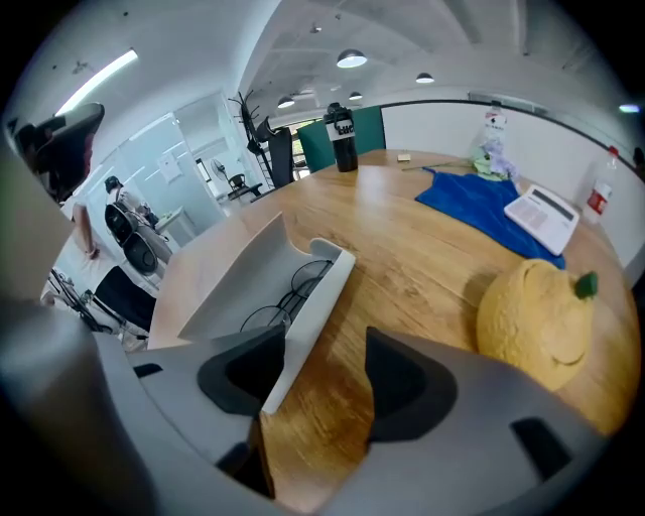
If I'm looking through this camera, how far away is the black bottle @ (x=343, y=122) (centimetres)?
33.1 cm
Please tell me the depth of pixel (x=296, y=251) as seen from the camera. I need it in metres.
0.195 m
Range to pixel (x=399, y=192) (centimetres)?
26.5 cm
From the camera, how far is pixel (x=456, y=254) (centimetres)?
13.7 cm
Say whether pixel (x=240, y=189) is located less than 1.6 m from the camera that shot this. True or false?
false
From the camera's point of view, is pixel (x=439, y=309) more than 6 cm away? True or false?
true
